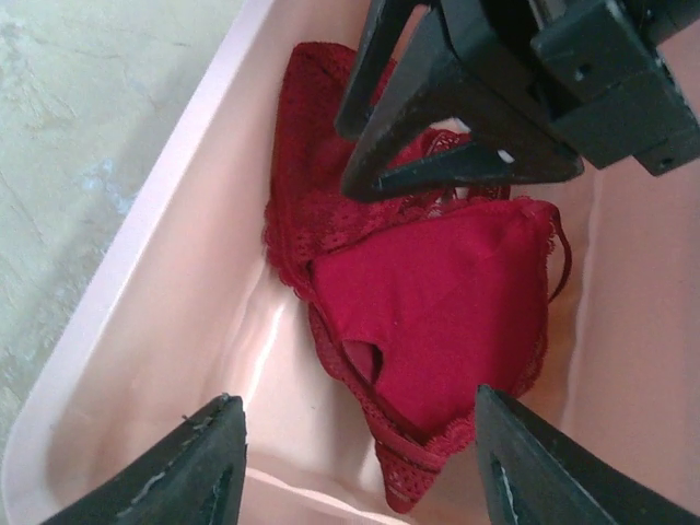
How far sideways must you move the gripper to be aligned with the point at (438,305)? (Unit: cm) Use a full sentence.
The TCP must translate sideways to align with the point at (438,305), by 4.5 centimeters right.
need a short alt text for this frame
Wrist-camera view of black gripper parts above a lace-trimmed garment in a pale pink bin.
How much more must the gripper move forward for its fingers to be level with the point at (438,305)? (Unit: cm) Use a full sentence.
Along the gripper's pointing direction, the point at (438,305) lies ahead of the fingertips by 13.1 centimeters.
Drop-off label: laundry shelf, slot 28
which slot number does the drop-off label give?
Slot 28
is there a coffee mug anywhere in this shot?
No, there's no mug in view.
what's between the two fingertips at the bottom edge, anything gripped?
Nothing appears to be gripped between them; they look open.
